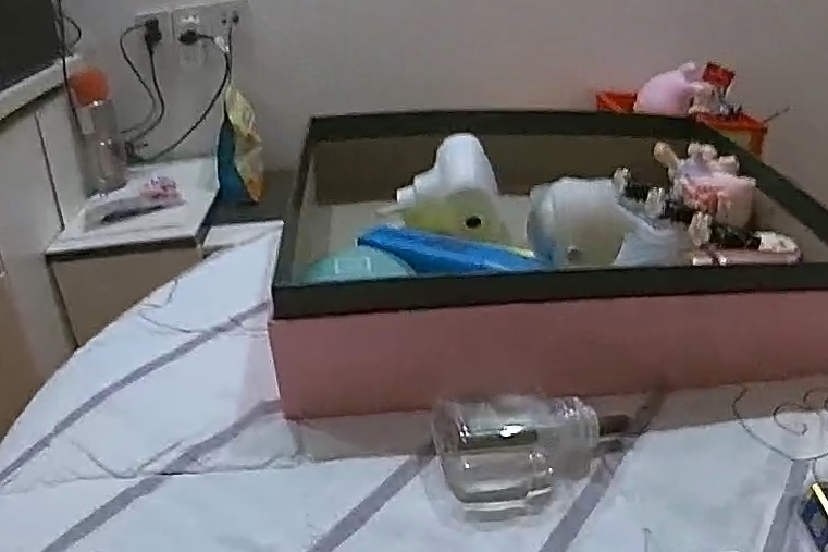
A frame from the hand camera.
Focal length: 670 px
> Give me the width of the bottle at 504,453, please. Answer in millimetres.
57 mm
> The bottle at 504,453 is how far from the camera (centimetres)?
23 cm
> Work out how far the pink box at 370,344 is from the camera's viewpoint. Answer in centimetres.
25 cm
